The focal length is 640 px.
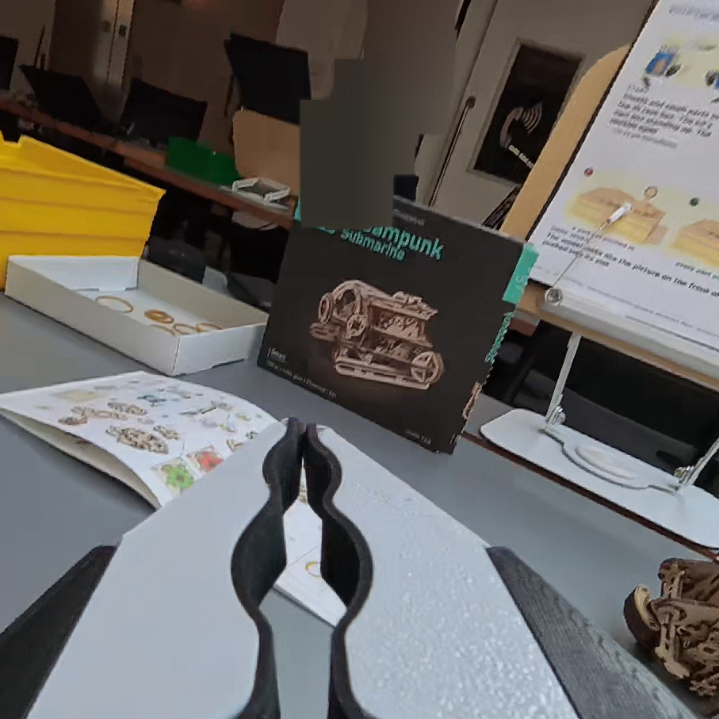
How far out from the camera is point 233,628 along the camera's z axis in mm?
76

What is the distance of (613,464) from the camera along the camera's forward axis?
0.627 meters

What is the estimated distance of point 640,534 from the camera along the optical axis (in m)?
0.509

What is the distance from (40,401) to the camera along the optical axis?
0.379m

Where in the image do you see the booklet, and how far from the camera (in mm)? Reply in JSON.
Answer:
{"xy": [128, 426], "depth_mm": 361}

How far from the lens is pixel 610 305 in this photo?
21.62 inches

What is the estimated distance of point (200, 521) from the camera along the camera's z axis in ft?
0.315
